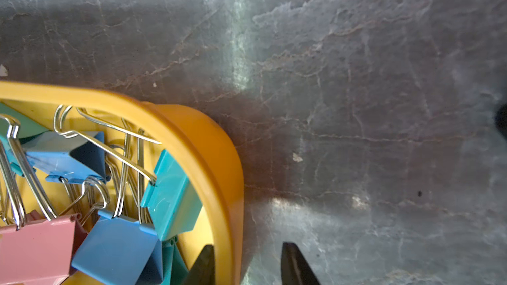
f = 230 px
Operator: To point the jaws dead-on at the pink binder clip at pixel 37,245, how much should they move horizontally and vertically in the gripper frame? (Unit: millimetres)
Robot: Move 129 millimetres left and 33 millimetres down.
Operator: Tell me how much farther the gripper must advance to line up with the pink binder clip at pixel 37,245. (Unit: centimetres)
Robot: The pink binder clip at pixel 37,245: 3.1 centimetres.
